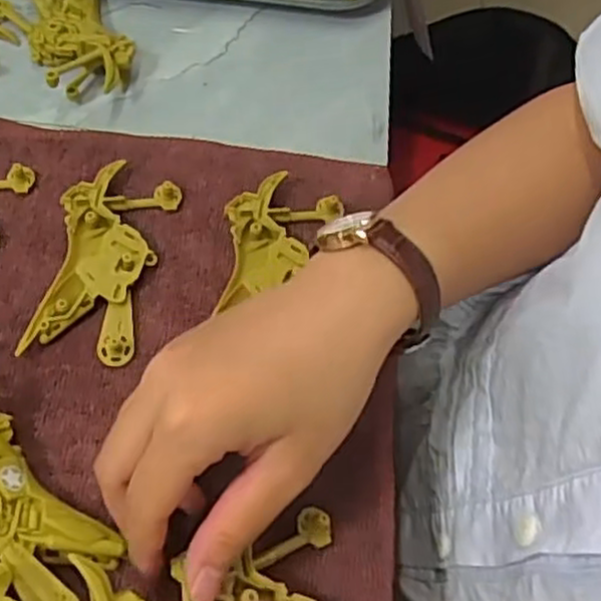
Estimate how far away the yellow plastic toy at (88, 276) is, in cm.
35.1
